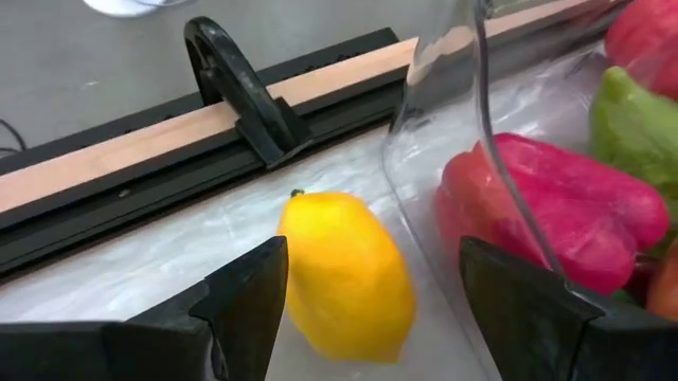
How far does the camera sit from the lemon at <344, 277> in cm? Digits only.
11.2

How far does the camera sit from the surface at <606, 247> in cm? Digits only.
10.8

How far does the camera sit from the surface at <425, 311> in cm? Digits only.
16.1

How far does the camera sit from the surface at <362, 119> in cm? Digits only.
17.6

How far does the camera sit from the surface at <479, 258> in cm? Digits only.
9.2

How far does the camera sit from the surface at <366, 109> in cm? Digits only.
17.7

The surface at <479, 258> is how far from the lemon at <344, 277> in cm? Digits only.
4.2

